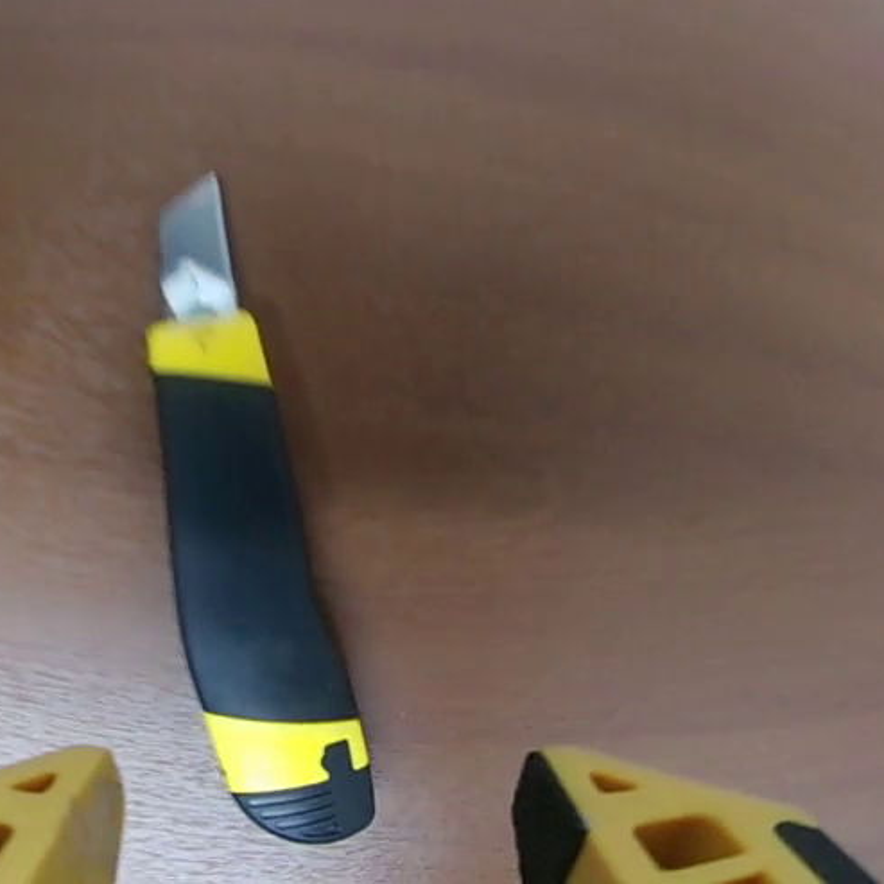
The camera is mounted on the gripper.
I need to center on the yellow-and-black utility knife located at 244,547. Shift left or right?
=> Left
How far forward must the end effector still travel before its fingertips come level with the yellow-and-black utility knife located at 244,547?
=> 89 mm
